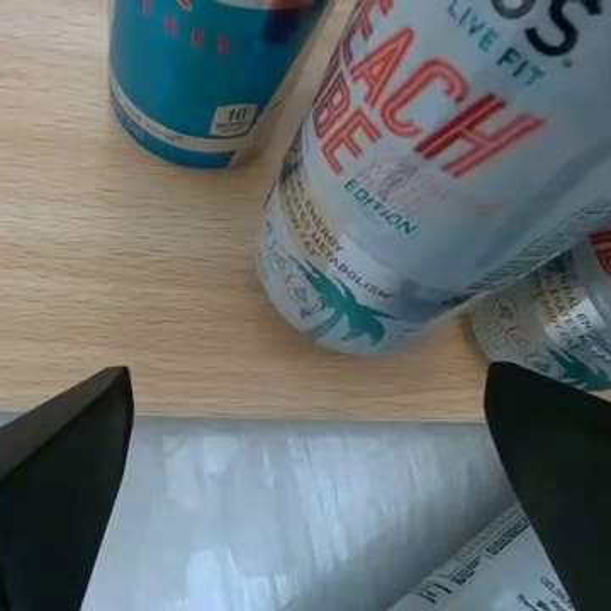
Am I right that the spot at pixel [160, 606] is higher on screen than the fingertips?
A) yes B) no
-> B
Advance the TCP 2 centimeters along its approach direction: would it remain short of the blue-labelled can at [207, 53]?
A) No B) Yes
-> B
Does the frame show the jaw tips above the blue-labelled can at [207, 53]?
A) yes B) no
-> B
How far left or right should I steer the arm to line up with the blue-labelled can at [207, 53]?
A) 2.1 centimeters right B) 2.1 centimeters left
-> B
